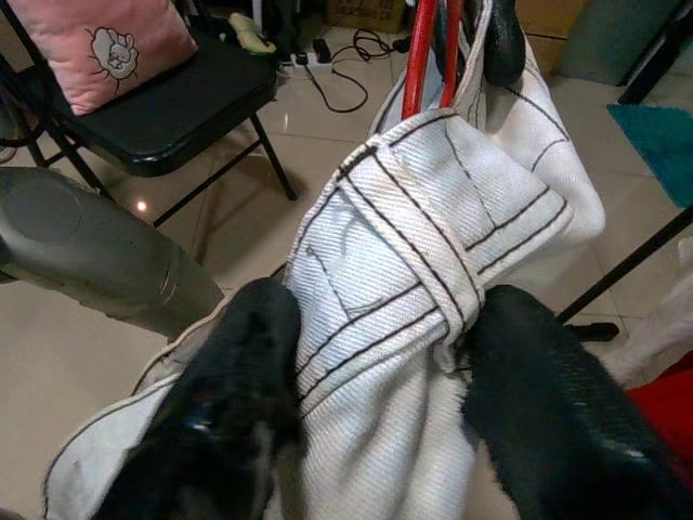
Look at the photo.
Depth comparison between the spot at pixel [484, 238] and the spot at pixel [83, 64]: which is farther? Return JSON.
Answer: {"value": "spot at pixel [83, 64]"}
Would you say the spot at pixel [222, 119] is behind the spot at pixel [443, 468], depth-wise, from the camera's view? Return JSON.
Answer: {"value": true}
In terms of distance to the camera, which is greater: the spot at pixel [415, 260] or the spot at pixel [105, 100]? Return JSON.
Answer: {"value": "spot at pixel [105, 100]"}
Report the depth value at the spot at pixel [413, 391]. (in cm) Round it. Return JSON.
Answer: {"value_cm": 8}
